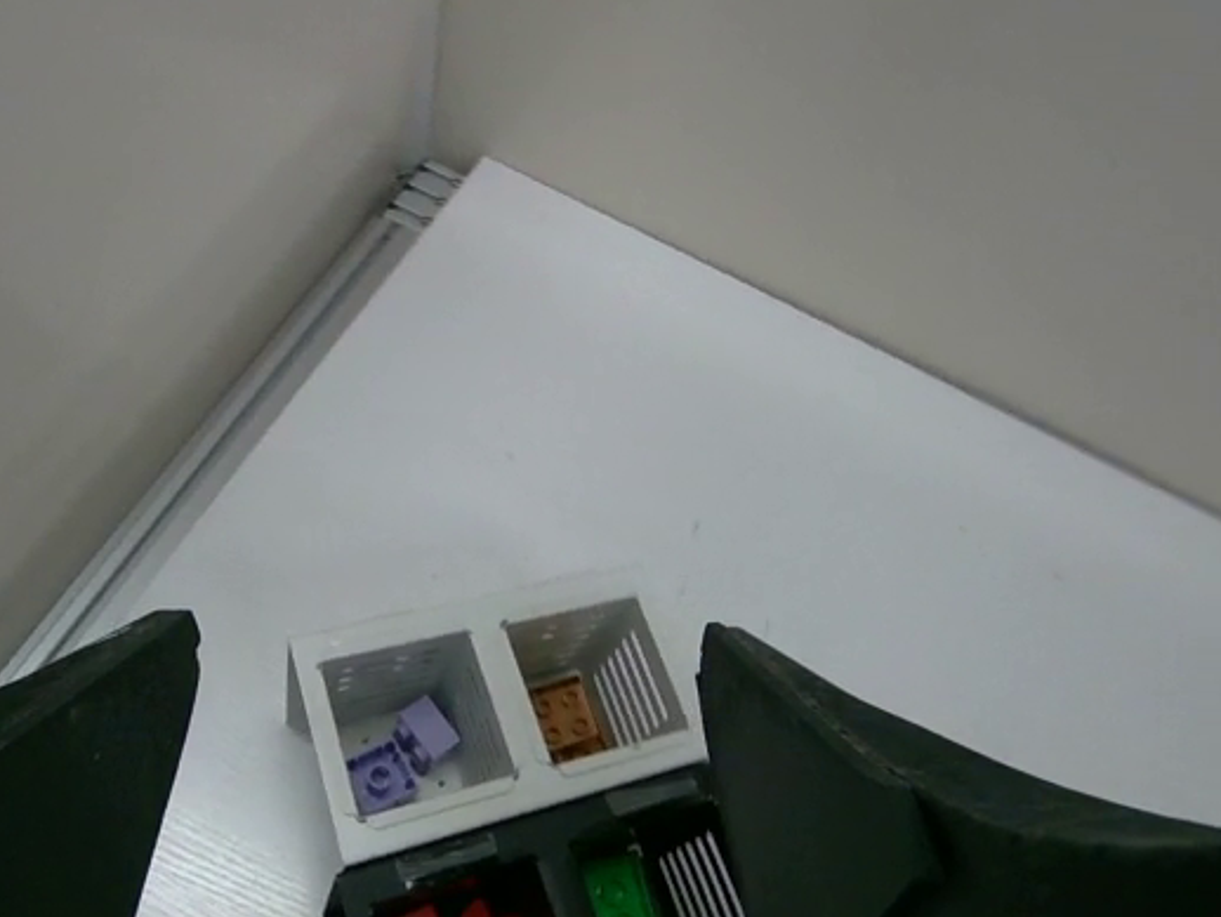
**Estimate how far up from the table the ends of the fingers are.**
40.4cm

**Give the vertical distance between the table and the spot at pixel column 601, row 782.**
13.1cm

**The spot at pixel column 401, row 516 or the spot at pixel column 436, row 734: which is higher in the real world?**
the spot at pixel column 436, row 734

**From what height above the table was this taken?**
54.1cm

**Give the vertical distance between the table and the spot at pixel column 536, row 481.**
0.0cm

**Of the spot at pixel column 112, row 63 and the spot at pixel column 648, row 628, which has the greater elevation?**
the spot at pixel column 112, row 63

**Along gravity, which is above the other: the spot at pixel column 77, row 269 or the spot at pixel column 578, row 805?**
the spot at pixel column 77, row 269

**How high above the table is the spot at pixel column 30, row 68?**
27.8cm

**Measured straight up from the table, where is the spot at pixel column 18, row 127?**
25.9cm

